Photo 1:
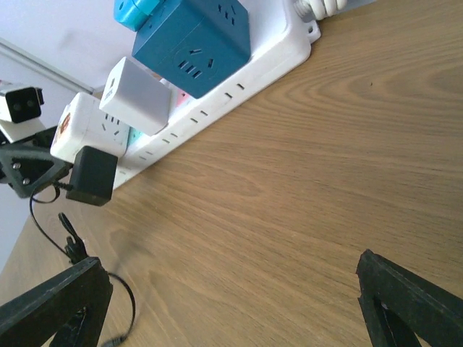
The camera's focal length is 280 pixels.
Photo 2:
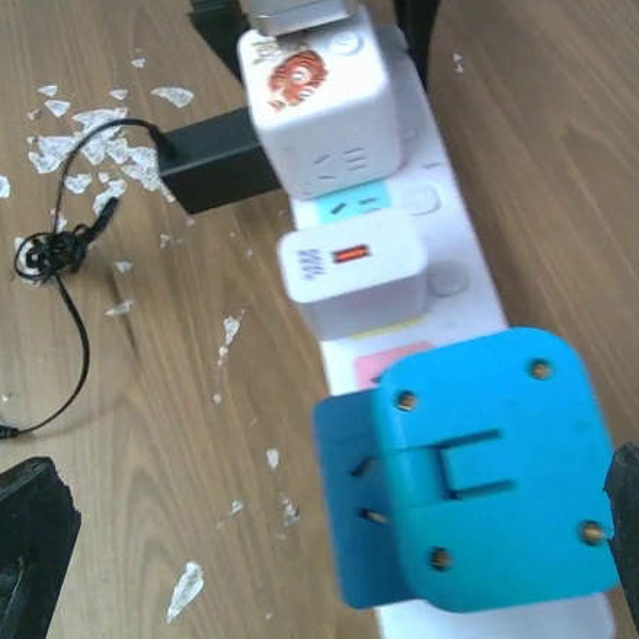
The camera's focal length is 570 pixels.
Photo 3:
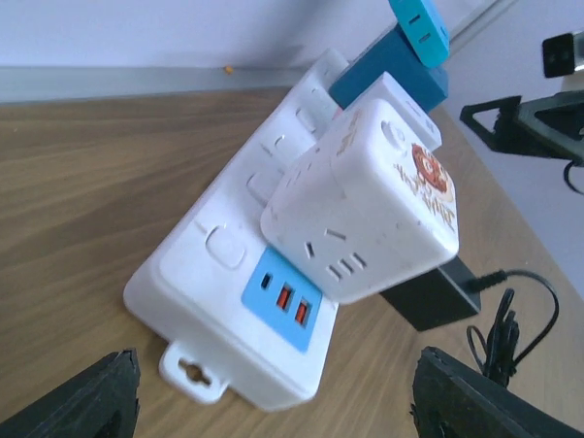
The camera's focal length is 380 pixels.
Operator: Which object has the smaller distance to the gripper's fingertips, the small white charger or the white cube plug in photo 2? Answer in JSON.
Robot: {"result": "small white charger"}
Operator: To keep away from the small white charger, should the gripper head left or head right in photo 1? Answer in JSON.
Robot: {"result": "right"}
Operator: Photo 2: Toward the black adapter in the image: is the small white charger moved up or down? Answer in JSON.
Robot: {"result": "up"}
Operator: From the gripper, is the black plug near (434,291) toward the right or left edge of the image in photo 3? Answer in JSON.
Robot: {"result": "right"}
